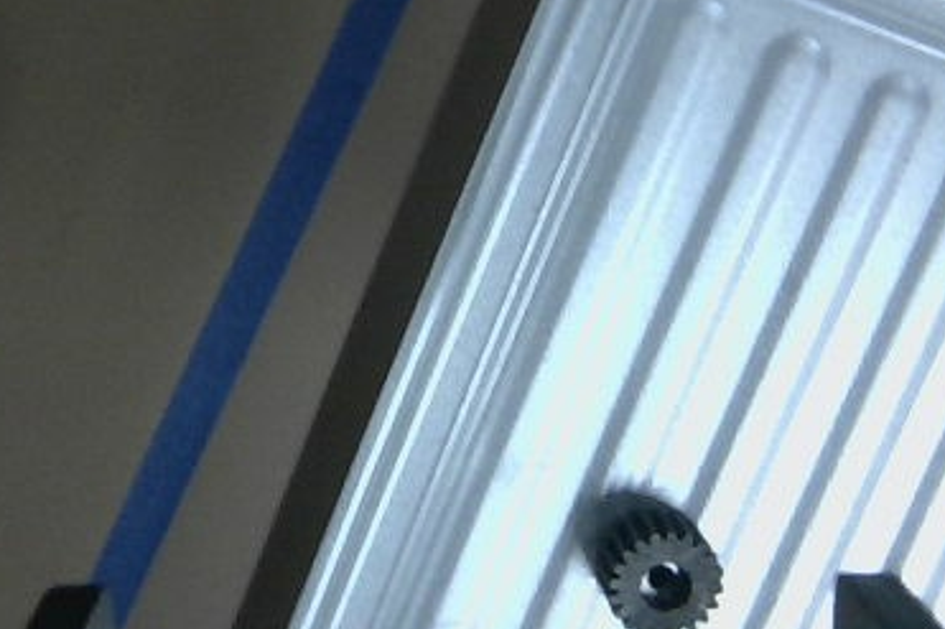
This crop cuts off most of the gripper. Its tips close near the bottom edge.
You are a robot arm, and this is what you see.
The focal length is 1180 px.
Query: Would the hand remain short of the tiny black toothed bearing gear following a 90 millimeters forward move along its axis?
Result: No.
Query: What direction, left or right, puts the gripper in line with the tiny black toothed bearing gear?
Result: It's right for the tiny black toothed bearing gear.
